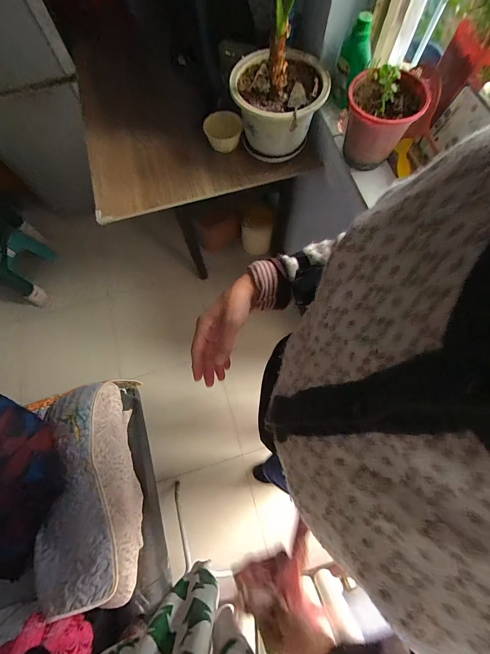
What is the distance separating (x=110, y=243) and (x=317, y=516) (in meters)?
1.684

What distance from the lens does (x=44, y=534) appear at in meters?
0.787

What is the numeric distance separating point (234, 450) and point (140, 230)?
126.9 cm

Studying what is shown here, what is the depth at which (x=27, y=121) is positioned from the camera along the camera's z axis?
1.225 metres

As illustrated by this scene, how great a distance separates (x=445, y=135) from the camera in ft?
2.236

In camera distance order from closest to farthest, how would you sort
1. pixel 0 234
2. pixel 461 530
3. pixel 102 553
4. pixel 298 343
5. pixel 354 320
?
pixel 461 530 → pixel 354 320 → pixel 298 343 → pixel 102 553 → pixel 0 234

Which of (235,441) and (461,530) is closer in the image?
(461,530)

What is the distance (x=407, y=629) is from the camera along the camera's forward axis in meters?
0.182

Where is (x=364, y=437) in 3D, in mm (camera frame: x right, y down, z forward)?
(96, 89, 223)

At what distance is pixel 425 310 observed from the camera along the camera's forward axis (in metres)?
0.193

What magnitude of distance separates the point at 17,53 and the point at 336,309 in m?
1.543

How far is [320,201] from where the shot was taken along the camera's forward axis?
1.052 metres

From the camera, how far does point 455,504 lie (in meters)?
0.166

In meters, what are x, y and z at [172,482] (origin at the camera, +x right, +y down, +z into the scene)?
(-0.331, 0.716, 1.278)

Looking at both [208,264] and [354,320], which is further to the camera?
[208,264]

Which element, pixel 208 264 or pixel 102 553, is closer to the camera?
pixel 102 553

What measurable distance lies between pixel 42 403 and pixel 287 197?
125.1 centimetres

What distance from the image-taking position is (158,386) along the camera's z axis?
1531 mm

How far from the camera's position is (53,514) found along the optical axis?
801mm

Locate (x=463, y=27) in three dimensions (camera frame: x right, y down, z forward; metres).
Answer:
(0.502, -0.686, 0.638)

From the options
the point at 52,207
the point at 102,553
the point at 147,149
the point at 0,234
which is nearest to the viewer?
the point at 102,553

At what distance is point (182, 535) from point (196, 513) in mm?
103

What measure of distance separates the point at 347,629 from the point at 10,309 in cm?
196.3
